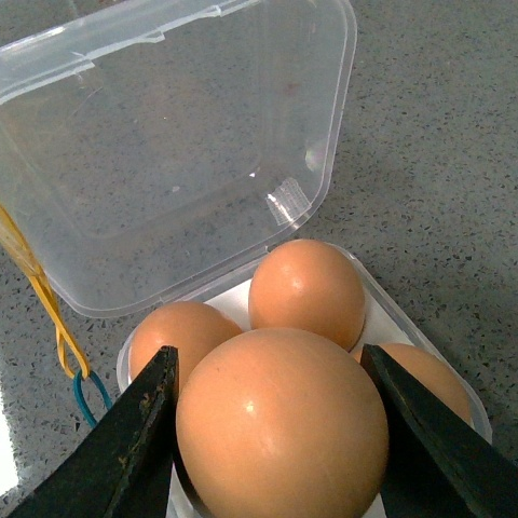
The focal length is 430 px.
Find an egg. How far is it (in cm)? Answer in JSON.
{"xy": [283, 423], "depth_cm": 6.8}
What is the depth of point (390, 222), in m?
0.22
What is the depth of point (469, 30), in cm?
32.0
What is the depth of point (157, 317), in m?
0.14
